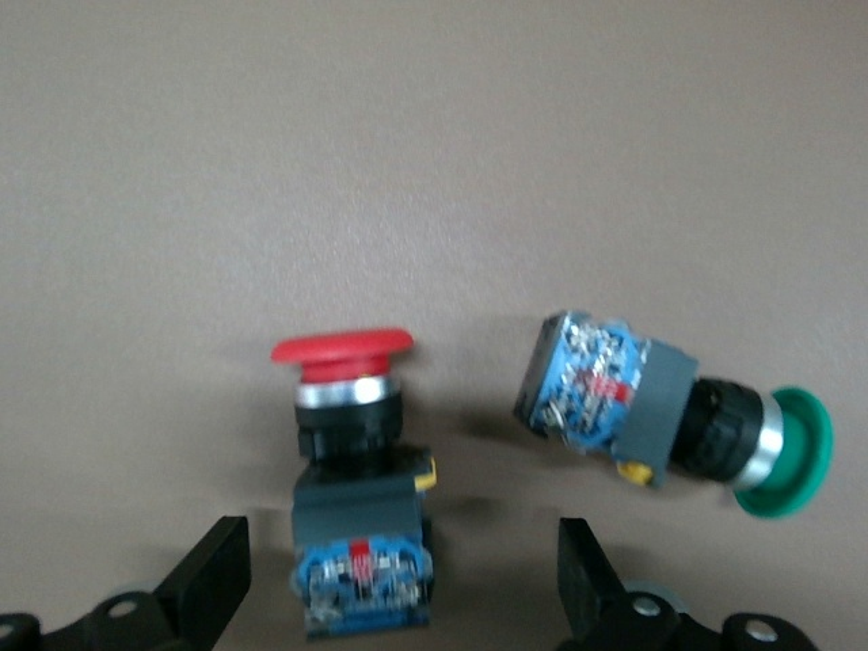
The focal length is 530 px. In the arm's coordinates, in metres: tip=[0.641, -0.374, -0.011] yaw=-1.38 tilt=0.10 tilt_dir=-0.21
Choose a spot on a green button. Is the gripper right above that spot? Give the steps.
Green button: at (665, 414)
Where the gripper would land: (405, 530)
Offset right in the image ≈ 0.073 m
Offset up in the image ≈ 0.038 m
Image right, in the arm's axes = (cos(yaw), sin(yaw)) = (cos(-1.38), sin(-1.38)) = (0.190, -0.982)
Image up, in the arm's axes = (-sin(yaw), cos(yaw)) = (0.982, 0.190)
Move = offset right × image right + offset up × image up = 0.073 × (0.190, -0.982) + 0.038 × (0.982, 0.190) = (0.051, -0.064) m
Target = tip + move = (0.641, -0.374) + (0.051, -0.064) = (0.692, -0.438) m
Distance to move = √(0.051² + (-0.064)²) = 0.082 m
Lined up (within 0.02 m)? 0.082 ≥ 0.02, so no
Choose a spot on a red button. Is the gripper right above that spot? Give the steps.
Red button: at (356, 475)
Where the gripper would land: (405, 530)
Offset right in the image ≈ -0.013 m
Offset up in the image ≈ 0.024 m
Image right, in the arm's axes = (cos(yaw), sin(yaw)) = (cos(-1.38), sin(-1.38)) = (0.190, -0.982)
Image up, in the arm's axes = (-sin(yaw), cos(yaw)) = (0.982, 0.190)
Move = offset right × image right + offset up × image up = -0.013 × (0.190, -0.982) + 0.024 × (0.982, 0.190) = (0.021, 0.017) m
Target = tip + move = (0.641, -0.374) + (0.021, 0.017) = (0.662, -0.357) m
Distance to move = √(0.021² + 0.017²) = 0.027 m
Lined up (within 0.02 m)? 0.027 ≥ 0.02, so no
